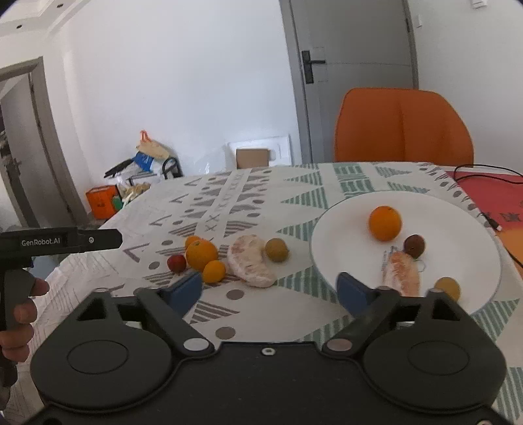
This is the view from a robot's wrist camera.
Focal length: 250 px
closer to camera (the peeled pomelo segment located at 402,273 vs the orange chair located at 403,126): peeled pomelo segment
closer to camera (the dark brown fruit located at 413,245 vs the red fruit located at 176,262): dark brown fruit
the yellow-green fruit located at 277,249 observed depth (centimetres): 27.2
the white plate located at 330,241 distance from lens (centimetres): 25.3
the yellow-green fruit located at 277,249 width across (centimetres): 3.1
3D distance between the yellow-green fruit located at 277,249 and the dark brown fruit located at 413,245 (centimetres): 15.2
